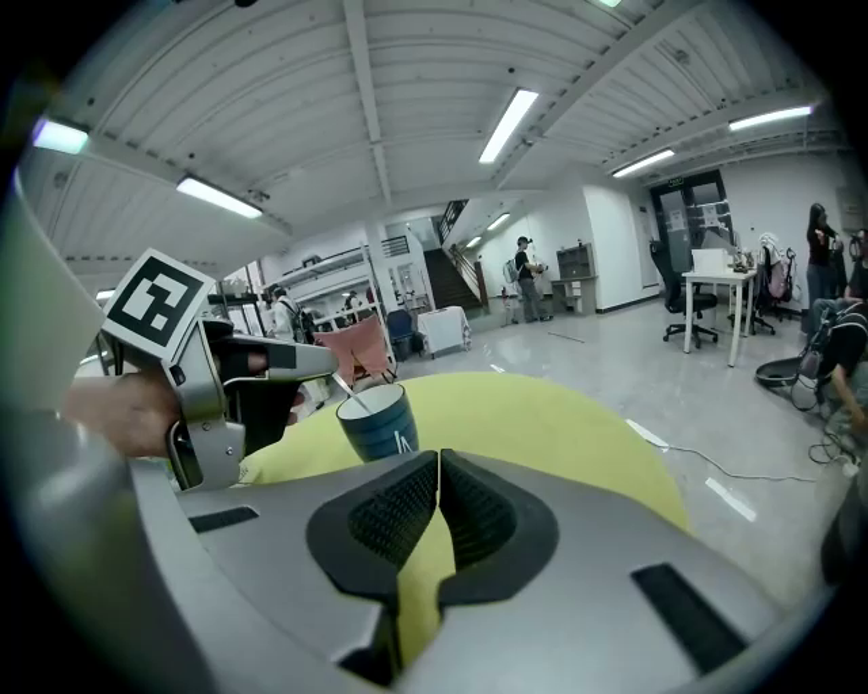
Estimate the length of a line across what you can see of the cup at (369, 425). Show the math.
Real size ~ 7.4 cm
Endpoints: (344, 433), (411, 414)
Size in the image = sqrt((411 - 344)**2 + (433 - 414)**2) = 70 px
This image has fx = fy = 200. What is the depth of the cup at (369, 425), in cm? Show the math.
Distance from the camera = focal length * real size / size in the image = 200 * 7.4 / 70 = 21.1 cm
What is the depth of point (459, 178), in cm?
328.4
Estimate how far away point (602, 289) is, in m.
3.34
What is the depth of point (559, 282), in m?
4.12
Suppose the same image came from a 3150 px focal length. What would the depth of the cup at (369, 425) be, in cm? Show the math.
Distance from the camera = focal length * real size / size in the image = 3150 * 7.4 / 70 = 333.0 cm
